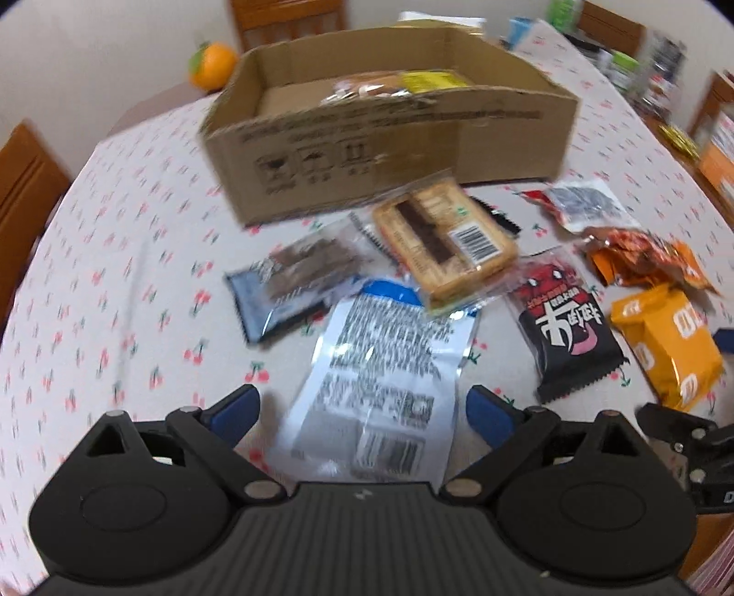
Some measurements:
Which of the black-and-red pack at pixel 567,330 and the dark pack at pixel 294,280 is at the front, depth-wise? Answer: the black-and-red pack
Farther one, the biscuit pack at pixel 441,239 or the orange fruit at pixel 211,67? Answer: the orange fruit
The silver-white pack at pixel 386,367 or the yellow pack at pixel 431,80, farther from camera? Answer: the yellow pack
